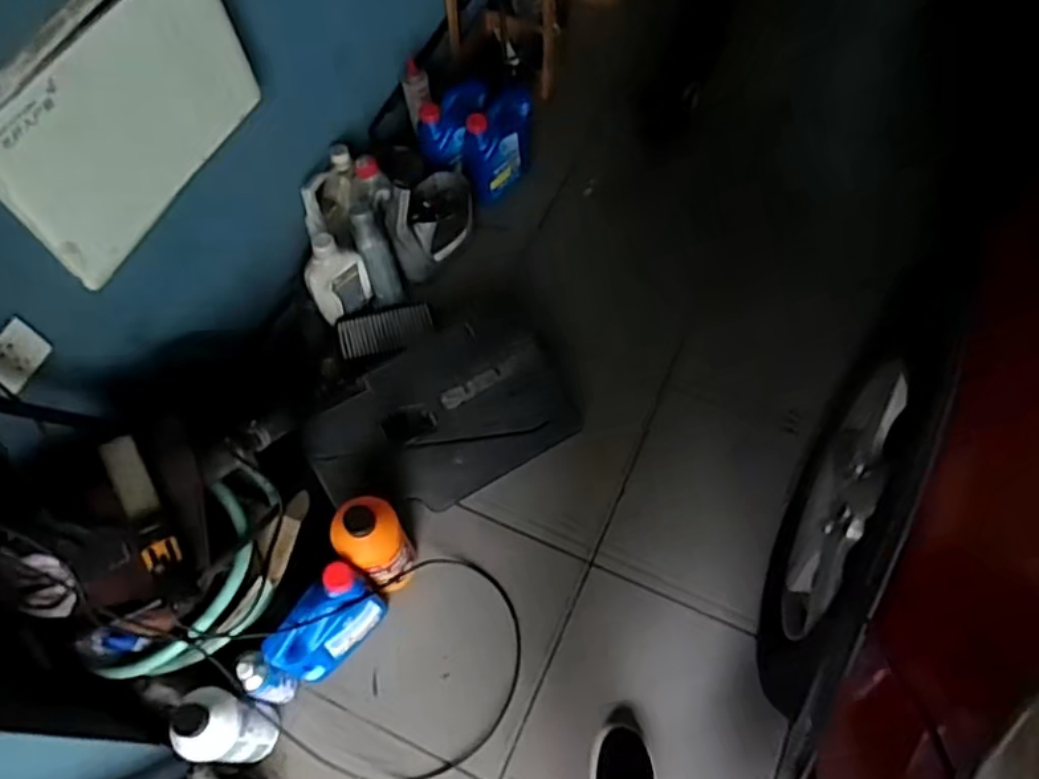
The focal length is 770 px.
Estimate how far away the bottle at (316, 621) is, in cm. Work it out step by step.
Endpoints: (366, 577), (284, 675)
Real size: about 21.0 cm
Size in pixels = sqrt((366 - 284)^2 + (675 - 577)^2) = 128 px
Depth = focal length * real size / size in pixels = 770 * 21.0 / 128 = 126.3 cm
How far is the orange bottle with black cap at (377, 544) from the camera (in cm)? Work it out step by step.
Endpoints: (334, 514), (412, 575)
Real size: about 16.6 cm
Size in pixels = sqrt((412 - 334)^2 + (575 - 514)^2) = 99 px
Depth = focal length * real size / size in pixels = 770 * 16.6 / 99 = 129.1 cm
